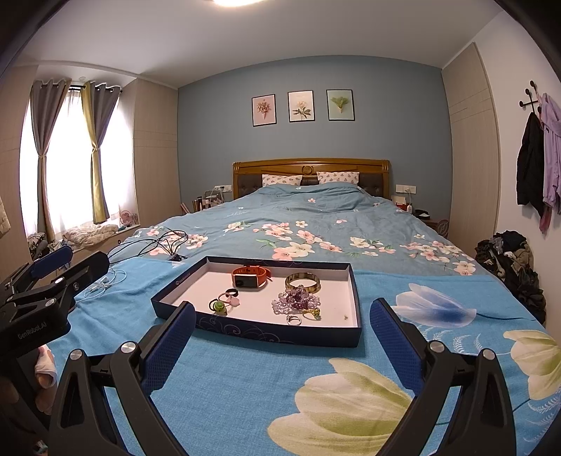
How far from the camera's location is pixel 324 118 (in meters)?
2.082

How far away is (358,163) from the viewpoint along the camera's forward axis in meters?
2.079

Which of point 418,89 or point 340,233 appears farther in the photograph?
point 418,89

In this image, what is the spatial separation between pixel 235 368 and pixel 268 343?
5.5 cm

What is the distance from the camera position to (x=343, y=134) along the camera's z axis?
2090 mm

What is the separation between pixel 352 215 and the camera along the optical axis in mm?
1288

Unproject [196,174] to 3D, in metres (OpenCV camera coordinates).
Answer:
(-1.175, -0.948, 2.692)

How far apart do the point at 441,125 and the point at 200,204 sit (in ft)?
10.231

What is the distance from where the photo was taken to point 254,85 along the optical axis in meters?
2.126

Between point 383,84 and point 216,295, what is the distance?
2680 millimetres

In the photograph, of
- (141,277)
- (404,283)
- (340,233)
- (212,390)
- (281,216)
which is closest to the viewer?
(212,390)

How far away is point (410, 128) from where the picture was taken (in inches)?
72.56

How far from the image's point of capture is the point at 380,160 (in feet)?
6.647

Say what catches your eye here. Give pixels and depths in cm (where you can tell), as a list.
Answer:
- small ring (293, 320)
- purple beads (296, 300): 32.0 cm
- tray (281, 335): 23.7 cm

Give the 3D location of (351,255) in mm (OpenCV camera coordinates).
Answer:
(233, 40, 694)

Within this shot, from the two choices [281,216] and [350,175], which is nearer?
[281,216]

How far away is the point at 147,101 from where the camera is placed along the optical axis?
1.874 m

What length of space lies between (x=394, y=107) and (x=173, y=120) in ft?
9.437
